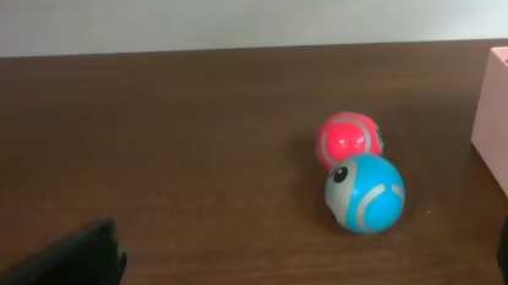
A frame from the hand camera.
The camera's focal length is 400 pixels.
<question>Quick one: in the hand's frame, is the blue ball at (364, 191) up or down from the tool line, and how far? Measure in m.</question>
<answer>0.108 metres down.</answer>
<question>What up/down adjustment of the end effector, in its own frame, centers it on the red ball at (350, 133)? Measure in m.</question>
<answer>0.101 metres down.</answer>
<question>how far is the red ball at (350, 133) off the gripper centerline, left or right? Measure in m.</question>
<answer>0.030 metres right.</answer>
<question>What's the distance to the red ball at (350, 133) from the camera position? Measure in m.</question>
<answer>0.330 metres.</answer>
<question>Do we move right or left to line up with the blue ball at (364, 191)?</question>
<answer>Right.</answer>
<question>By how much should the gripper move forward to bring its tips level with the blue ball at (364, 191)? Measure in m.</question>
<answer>0.147 metres.</answer>
